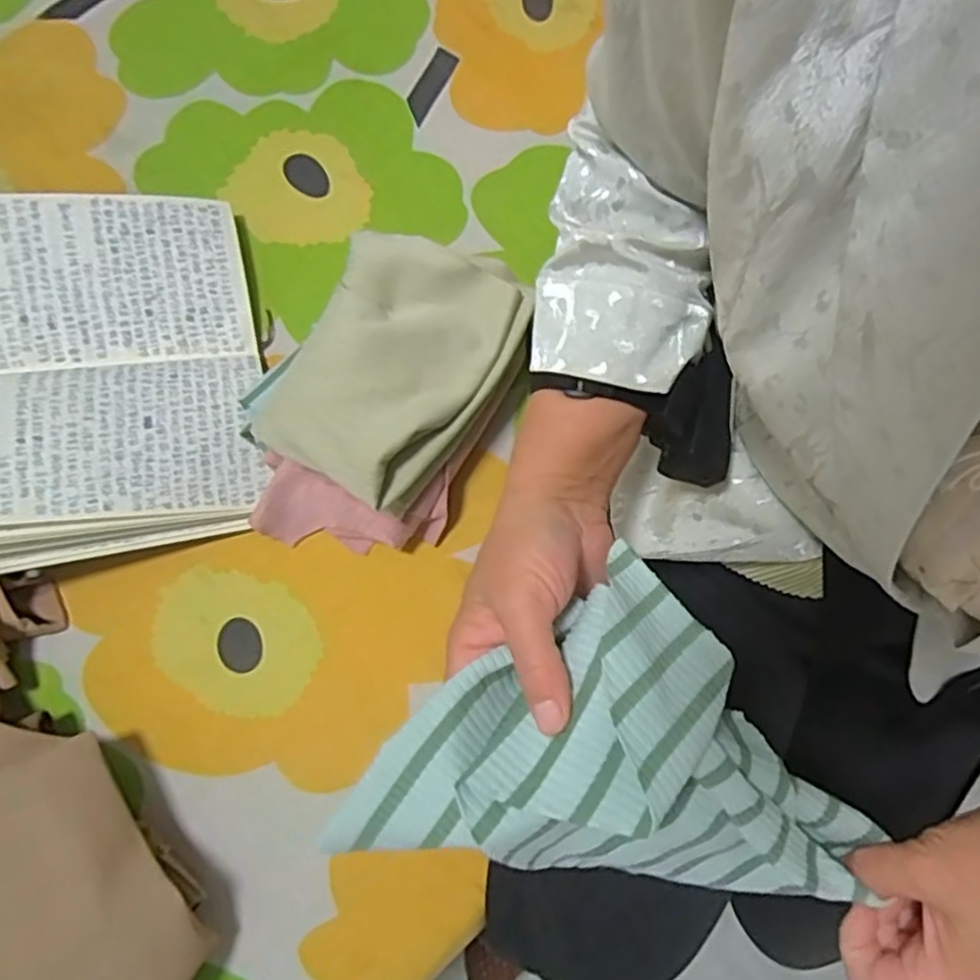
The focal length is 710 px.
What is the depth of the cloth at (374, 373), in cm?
52.6
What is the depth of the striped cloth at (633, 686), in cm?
31.3
